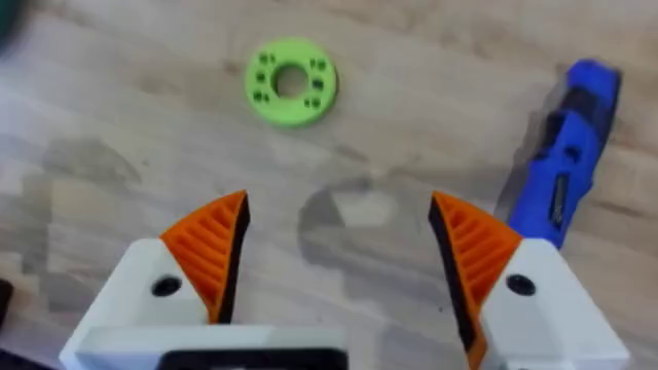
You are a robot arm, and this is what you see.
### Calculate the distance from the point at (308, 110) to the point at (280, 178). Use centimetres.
7.4cm

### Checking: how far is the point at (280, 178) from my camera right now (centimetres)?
37.6cm

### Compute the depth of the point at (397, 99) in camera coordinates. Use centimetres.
36.9cm

